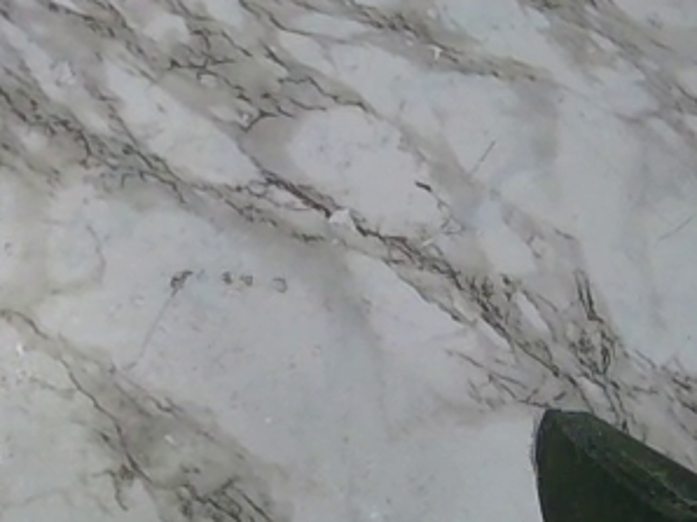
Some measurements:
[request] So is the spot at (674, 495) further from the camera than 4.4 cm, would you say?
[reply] Yes.
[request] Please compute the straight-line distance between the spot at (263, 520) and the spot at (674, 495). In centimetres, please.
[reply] Approximately 21.4 cm.
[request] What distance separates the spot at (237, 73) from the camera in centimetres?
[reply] Approximately 37.1 cm.
